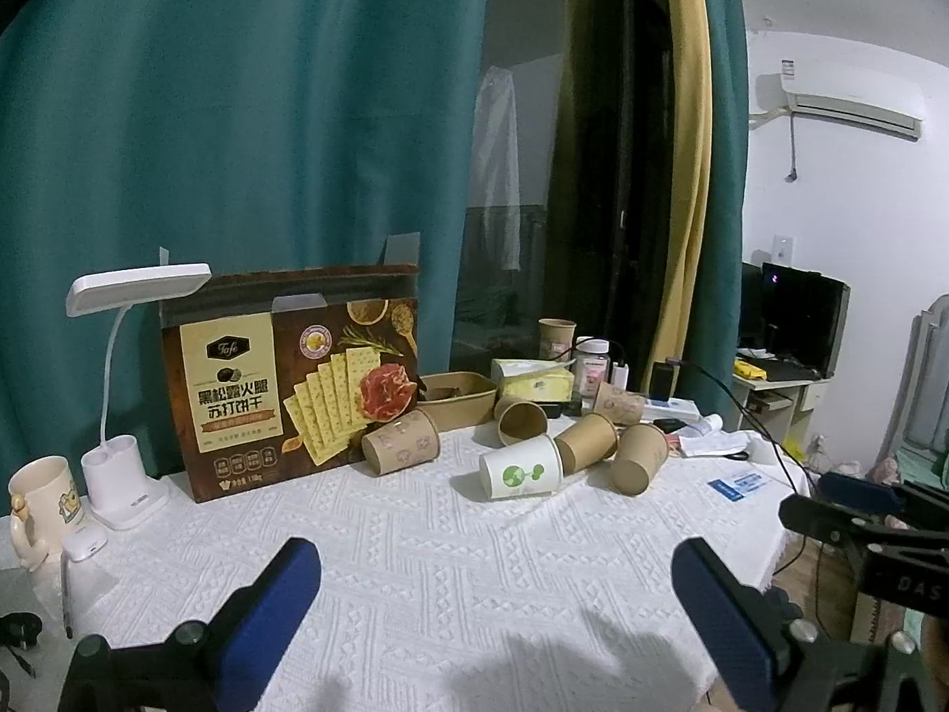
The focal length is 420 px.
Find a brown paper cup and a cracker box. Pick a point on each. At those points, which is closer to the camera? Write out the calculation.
Brown paper cup: pixel (405, 442), depth ≈ 51.4 cm
Cracker box: pixel (285, 368), depth ≈ 44.0 cm
Comparison: 44.0 < 51.4
Closer: cracker box
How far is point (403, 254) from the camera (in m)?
0.55
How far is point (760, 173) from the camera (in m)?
1.64
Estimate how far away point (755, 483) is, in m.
0.53
